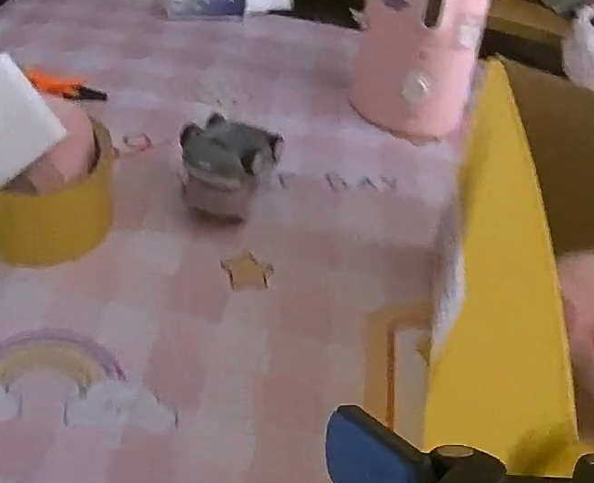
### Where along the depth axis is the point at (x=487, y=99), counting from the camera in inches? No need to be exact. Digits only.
12

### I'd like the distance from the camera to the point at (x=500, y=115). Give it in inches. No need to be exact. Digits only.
11

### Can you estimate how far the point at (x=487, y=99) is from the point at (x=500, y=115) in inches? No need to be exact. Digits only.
1

